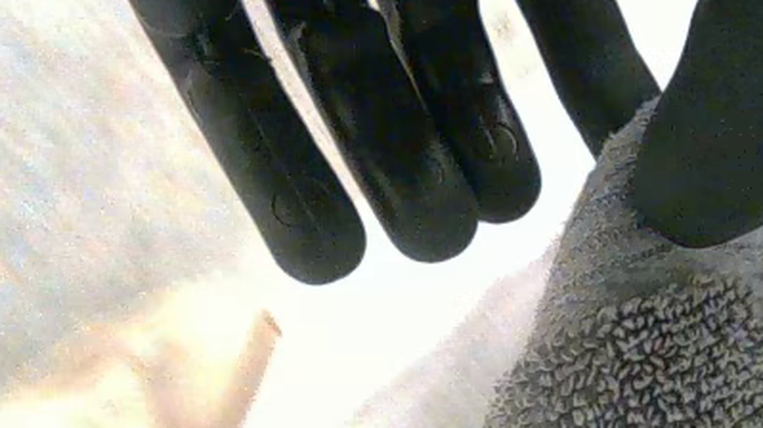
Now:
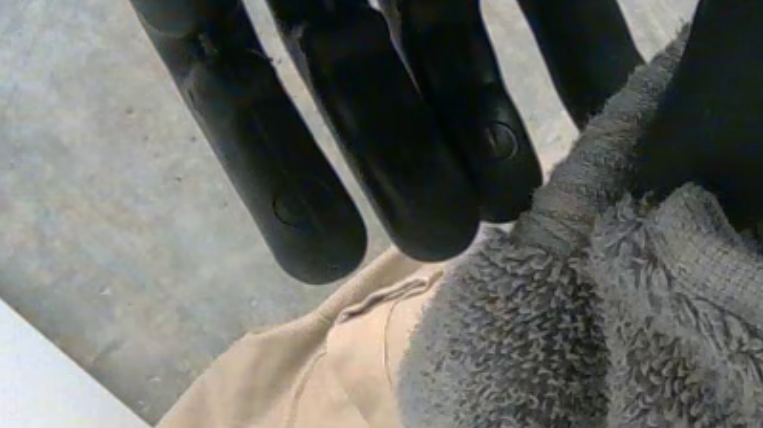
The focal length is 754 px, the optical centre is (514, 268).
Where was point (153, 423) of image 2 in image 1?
out of view
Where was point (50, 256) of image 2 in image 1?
out of view
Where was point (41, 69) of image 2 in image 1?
out of view
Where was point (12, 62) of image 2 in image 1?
out of view
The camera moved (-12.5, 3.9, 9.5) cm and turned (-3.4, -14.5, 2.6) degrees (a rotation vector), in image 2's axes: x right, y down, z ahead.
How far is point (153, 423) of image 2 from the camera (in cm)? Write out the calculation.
Same point in image 1: out of view, so can't triangulate
Depth by eye ≈ 65.7 cm
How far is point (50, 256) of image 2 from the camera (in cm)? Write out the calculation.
Same point in image 1: out of view, so can't triangulate
Depth by eye ≈ 60.5 cm
